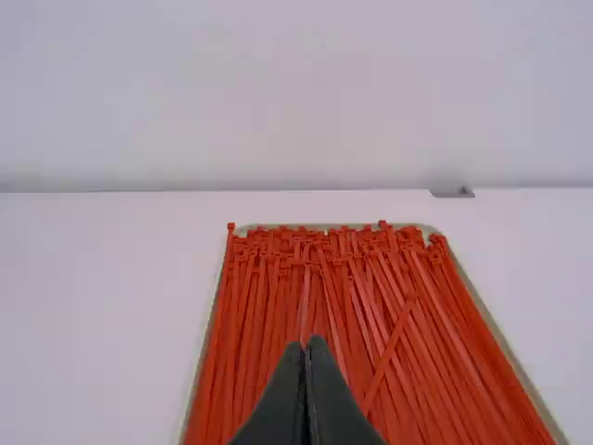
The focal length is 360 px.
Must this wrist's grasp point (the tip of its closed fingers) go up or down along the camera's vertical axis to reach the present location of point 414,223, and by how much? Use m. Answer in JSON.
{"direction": "up", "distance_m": 0.037}

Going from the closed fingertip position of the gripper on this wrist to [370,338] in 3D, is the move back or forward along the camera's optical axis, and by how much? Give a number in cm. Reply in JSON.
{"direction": "forward", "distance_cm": 21.8}

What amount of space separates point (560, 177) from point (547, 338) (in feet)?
1.279

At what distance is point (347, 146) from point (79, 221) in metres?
0.393

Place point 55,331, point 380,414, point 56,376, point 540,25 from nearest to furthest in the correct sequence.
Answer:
point 380,414
point 56,376
point 55,331
point 540,25

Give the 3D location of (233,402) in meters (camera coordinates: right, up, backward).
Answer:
(-0.052, -0.129, -0.263)

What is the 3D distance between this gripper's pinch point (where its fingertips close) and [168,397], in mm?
228

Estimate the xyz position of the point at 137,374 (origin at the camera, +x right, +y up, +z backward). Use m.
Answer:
(-0.135, -0.119, -0.289)

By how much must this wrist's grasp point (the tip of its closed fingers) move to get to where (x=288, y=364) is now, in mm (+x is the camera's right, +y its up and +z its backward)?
(-4, 5, 18)

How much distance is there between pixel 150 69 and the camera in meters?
0.486

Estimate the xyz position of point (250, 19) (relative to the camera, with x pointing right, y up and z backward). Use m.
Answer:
(-0.069, 0.265, -0.462)

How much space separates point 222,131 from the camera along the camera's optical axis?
0.536 meters

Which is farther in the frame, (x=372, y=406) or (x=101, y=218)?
(x=101, y=218)

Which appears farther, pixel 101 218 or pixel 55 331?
pixel 101 218

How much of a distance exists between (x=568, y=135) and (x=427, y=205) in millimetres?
262

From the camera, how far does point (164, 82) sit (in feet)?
1.627

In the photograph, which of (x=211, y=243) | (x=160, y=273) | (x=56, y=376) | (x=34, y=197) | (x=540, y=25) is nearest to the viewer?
(x=56, y=376)

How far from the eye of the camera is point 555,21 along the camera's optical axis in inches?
18.87

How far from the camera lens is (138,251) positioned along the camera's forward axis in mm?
425

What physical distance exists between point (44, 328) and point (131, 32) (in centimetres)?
36.9

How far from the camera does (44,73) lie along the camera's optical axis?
0.482m

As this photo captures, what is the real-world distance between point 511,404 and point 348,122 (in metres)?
0.404

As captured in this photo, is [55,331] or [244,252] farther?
[244,252]

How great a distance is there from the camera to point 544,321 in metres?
0.345

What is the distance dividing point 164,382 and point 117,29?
0.435 m

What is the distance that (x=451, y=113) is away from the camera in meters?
0.538

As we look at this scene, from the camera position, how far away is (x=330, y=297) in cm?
34.6
